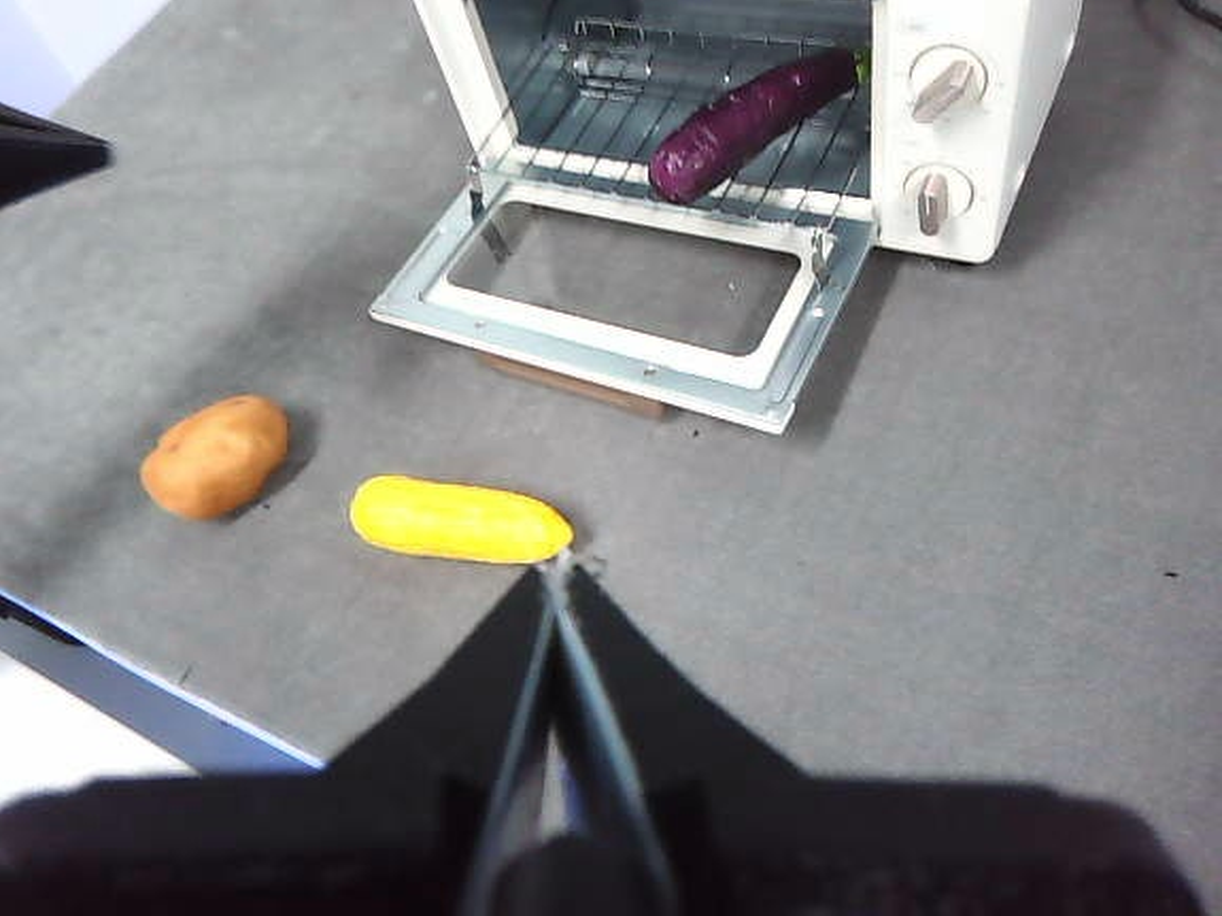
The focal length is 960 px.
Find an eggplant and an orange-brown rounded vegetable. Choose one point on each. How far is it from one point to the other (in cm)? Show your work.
Eggplant: pixel (727, 130), depth ≈ 54.0 cm
Orange-brown rounded vegetable: pixel (213, 460), depth ≈ 58.4 cm
Difference in the image plane ≈ 35.8 cm
Depth difference = 58.4 - 54.0 = 4.4 cm
Straight-line distance = √(difference in the image plane² + depth difference²) = √(35.8² + 4.4²) = 36.1 cm
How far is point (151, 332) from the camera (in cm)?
73.7
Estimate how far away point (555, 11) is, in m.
0.691
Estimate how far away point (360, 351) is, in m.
0.674
